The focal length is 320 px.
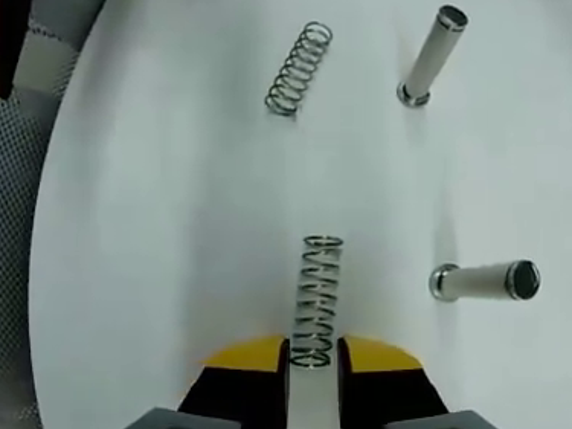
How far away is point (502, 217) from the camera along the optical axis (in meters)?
0.13

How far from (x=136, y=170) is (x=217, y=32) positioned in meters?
0.09

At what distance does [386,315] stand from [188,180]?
105 mm

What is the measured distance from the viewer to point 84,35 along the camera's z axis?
183 millimetres

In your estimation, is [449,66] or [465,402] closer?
[465,402]

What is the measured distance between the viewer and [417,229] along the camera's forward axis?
131mm

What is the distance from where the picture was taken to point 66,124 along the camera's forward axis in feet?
0.52

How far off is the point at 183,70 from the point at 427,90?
12.7 centimetres

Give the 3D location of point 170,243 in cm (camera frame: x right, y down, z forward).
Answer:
(-5.1, 1.3, 13.7)

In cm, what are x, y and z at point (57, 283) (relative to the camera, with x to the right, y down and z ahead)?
(-12.0, 3.7, 13.6)

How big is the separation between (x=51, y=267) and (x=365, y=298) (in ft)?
0.52

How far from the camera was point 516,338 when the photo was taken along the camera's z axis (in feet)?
0.38

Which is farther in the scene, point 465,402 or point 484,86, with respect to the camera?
point 484,86

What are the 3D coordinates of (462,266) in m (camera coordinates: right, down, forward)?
(0.078, 0.024, 0.126)

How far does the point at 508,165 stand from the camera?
0.442 feet

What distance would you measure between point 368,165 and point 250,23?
108 mm

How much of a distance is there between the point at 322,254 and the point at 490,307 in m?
0.08

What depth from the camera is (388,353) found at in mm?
92

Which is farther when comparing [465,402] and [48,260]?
[48,260]

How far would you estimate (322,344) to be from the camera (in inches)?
4.82

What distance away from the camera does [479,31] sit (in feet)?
0.51
